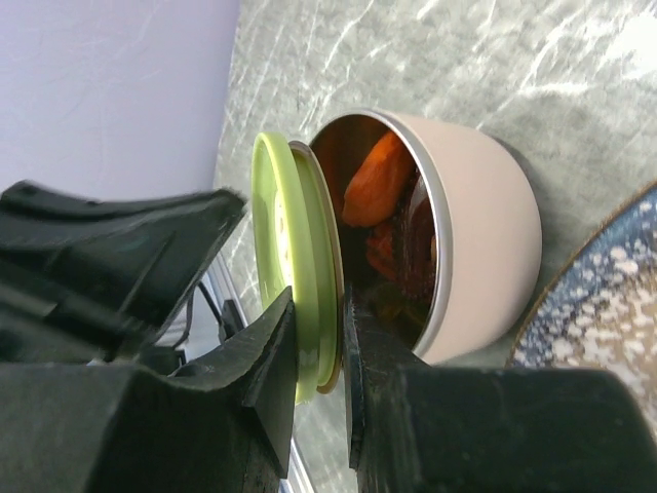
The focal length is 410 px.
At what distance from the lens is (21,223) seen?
0.19m

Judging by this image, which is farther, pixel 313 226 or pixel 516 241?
pixel 516 241

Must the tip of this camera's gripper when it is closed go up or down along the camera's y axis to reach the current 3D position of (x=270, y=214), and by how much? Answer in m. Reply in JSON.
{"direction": "up", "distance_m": 0.034}

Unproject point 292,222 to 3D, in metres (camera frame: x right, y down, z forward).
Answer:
(-0.013, -0.007, 0.122)

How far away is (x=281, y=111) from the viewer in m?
0.38

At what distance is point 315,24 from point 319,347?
27.6 cm

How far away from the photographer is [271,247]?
0.21m

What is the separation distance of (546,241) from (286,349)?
12.2cm

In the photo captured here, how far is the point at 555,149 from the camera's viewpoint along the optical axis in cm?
16.0

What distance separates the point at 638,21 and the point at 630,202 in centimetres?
6.6

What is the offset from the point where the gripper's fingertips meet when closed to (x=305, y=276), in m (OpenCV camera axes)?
(-0.004, -0.009, -0.028)

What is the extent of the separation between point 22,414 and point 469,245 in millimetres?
123

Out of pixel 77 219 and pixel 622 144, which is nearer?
pixel 622 144

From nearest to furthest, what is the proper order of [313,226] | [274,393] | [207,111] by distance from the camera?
[274,393] → [313,226] → [207,111]

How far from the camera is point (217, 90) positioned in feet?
1.75

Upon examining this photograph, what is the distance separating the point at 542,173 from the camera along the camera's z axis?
0.17 metres

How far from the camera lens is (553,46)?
15.8cm

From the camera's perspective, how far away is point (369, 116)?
0.533 ft

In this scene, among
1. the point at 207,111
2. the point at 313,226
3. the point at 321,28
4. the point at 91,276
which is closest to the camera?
the point at 313,226

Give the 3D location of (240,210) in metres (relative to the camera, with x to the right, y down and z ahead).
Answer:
(-0.048, -0.017, 0.203)

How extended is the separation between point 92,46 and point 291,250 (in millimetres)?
473

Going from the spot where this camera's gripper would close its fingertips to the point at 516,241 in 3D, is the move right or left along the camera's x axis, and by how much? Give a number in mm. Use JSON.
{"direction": "right", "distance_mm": 72}

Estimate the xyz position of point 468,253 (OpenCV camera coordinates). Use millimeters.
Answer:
(44, 3, 132)

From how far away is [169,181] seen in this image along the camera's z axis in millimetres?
591

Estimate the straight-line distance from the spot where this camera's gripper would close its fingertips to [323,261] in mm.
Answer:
27

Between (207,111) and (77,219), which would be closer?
(77,219)
